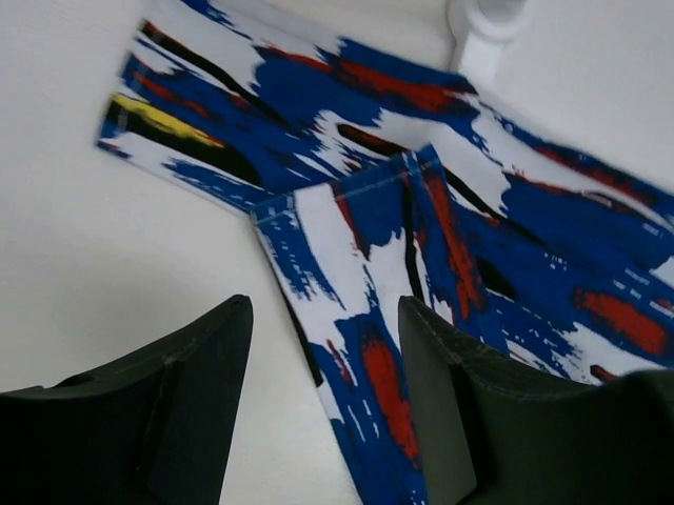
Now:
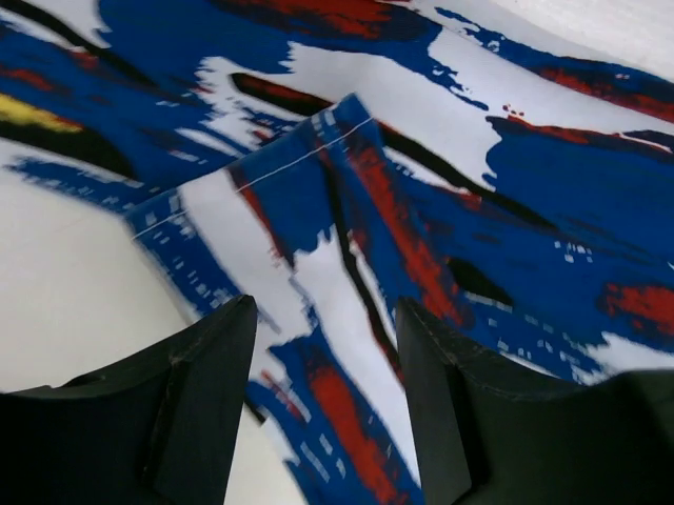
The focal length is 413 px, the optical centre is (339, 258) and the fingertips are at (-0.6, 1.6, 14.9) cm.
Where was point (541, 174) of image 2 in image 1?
[535, 210]
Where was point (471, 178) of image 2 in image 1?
[492, 208]
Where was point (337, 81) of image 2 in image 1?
[411, 136]
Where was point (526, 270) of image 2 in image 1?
[525, 272]
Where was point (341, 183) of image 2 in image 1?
[414, 198]
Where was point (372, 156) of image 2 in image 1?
[438, 182]
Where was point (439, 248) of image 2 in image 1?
[471, 250]
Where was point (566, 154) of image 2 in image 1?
[549, 200]
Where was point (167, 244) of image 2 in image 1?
[279, 231]
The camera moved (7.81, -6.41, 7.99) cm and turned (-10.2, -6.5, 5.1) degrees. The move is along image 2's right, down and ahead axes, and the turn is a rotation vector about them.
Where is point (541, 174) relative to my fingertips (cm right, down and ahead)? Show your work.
In image 1: (535, 210)
Lens distortion: small
With the camera's turn undone = (535, 210) rotated by (10.2, 6.5, -5.1) degrees = (597, 106)
Parallax in y = 106 - 174 = -68 px
Pixels from centre = 106 - 258 = -152 px
Depth = (focal length · move down - pixels from centre · move ahead) / parallax = (413 · (-6.41) - (-152) · 7.99) / (-68) = (-2647.33 - (-1214.48)) / (-68) = -1432.85 / (-68) = 21.1 cm
Right of the camera ≈ 10.5 cm
Down from the camera ≈ -4.4 cm
Offset = (right, down, depth) - fingertips = (10.5, -4.4, 21.1) - (-0.6, 1.6, 14.9) = (11.1, -6.0, 6.2) cm
If I closed now, would that point be between the fingertips? no
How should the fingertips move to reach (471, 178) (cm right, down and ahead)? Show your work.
In image 1: (492, 208)
Lens distortion: small
With the camera's turn undone = (492, 208) rotated by (10.2, 6.5, -5.1) degrees = (547, 109)
Parallax in x = 547 - 471 = 76 px
Pixels from centre = 547 - 339 = 208 px
Depth = (focal length · move right - pixels from centre · move ahead) / parallax = (413 · 7.81 - 208 · 7.99) / 76 = (3225.53 - 1661.92) / 76 = 1563.61 / 76 = 20.6 cm
Right of the camera = (x - centre x) · depth / focal length = (471 - 339) · 20.6 / 413 = 6.6 cm
Down from the camera = (y - centre y) · depth / focal length = (178 - 258) · 20.6 / 413 = -4.0 cm
Offset = (right, down, depth) - fingertips = (6.6, -4.0, 20.6) - (-0.6, 1.6, 14.9) = (7.2, -5.6, 5.7) cm
If I closed now, would that point be between the fingertips? no
